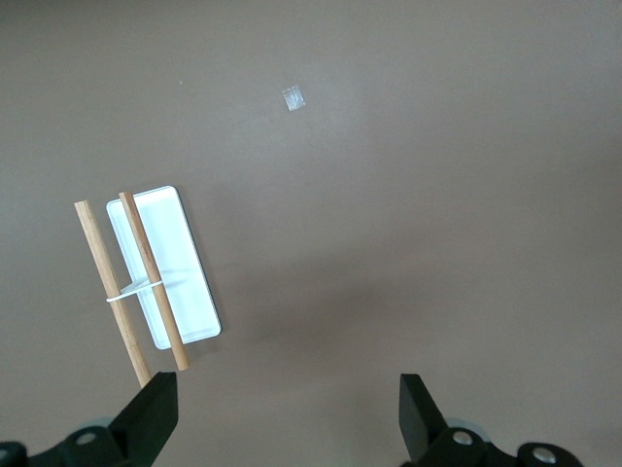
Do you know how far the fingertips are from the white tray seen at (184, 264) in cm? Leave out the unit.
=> 44.9
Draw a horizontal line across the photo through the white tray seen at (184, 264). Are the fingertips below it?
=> yes
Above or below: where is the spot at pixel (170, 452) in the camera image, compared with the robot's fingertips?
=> below
